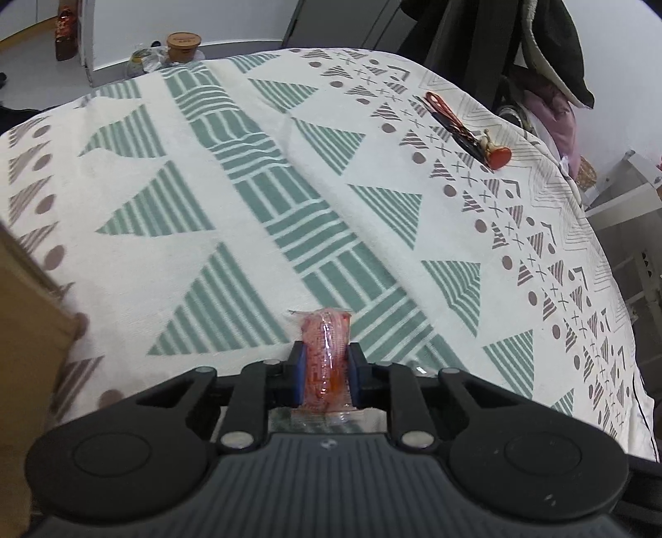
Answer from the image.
**Is the spot at pixel (300, 384) less than 20 centimetres out from the lens? Yes or no?**
Yes

**Tell me how far it is between the spot at pixel (315, 322) and the spot at pixel (73, 248). Answer in centimetres.**
The spot at pixel (73, 248) lies at a distance from the spot at pixel (315, 322) of about 15.3 centimetres.

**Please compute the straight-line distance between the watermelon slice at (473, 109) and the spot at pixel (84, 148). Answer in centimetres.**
There isn't a watermelon slice in this view.

**What is the depth value of the cream tablecloth at (257, 174) in centimetres?**
From where the picture was taken, the cream tablecloth at (257, 174) is about 21.5 centimetres away.

